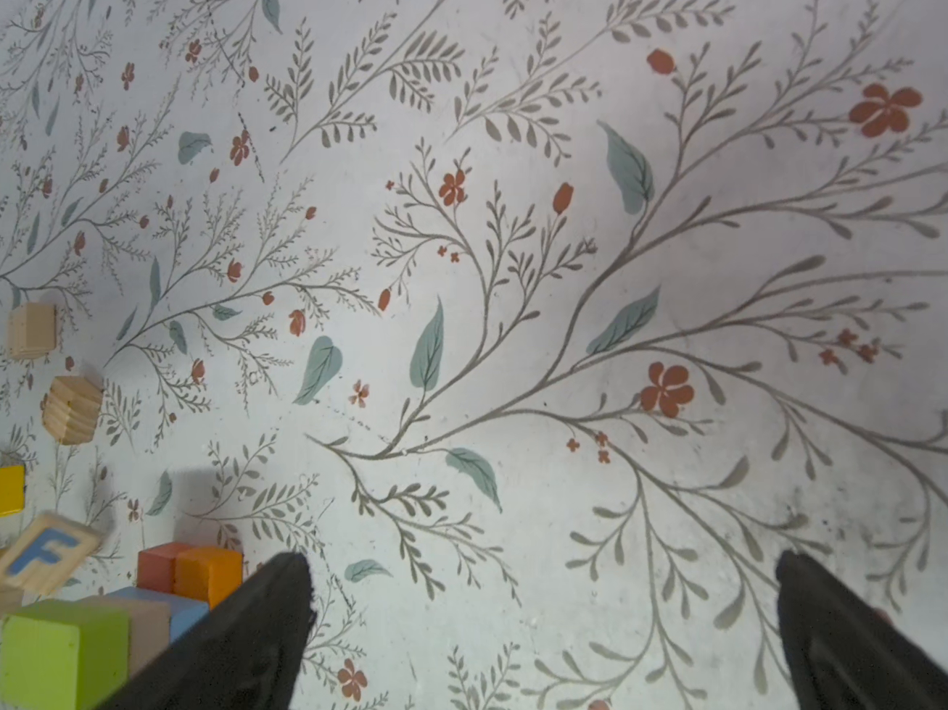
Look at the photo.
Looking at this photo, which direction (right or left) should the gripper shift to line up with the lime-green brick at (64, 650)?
left
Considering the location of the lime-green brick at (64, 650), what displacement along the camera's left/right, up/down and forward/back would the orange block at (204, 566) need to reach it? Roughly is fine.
left: 2 centimetres, then down: 1 centimetre, then back: 4 centimetres
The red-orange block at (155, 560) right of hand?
no
